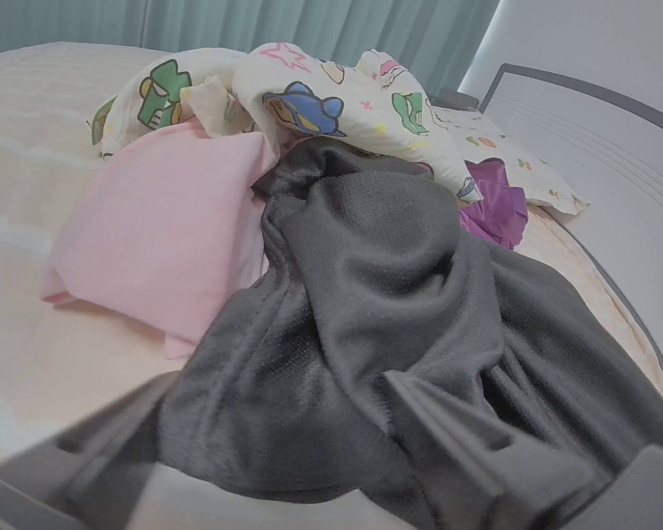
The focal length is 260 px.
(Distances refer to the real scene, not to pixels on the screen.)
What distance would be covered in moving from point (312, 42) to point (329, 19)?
14.3 cm

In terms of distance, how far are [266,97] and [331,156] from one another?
0.044m

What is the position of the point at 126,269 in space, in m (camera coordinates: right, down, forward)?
(-0.056, 0.002, 0.059)

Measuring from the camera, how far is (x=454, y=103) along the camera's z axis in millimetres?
1134

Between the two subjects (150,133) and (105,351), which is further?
(150,133)

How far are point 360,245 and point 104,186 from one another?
10.1 cm

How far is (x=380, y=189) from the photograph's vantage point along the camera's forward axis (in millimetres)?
112

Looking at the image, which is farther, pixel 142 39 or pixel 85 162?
pixel 142 39

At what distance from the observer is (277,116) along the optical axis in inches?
4.25

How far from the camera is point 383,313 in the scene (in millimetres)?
89

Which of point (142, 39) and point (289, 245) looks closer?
point (289, 245)

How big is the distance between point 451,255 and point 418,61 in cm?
156.2

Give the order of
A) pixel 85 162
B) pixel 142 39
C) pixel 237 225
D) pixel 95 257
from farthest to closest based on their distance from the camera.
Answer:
pixel 142 39
pixel 85 162
pixel 237 225
pixel 95 257

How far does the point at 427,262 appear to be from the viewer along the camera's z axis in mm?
101

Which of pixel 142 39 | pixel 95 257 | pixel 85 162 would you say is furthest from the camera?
pixel 142 39

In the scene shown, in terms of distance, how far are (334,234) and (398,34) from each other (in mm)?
1533

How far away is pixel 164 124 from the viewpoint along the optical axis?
11.0cm

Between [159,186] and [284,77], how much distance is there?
0.072m

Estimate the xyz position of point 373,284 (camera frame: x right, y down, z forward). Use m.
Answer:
(0.015, 0.007, 0.095)

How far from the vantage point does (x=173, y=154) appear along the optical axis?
8.7 centimetres

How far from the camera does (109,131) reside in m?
0.108

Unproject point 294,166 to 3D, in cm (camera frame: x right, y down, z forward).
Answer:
(-1.8, -5.0, 12.7)

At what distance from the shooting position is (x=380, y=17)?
985 millimetres
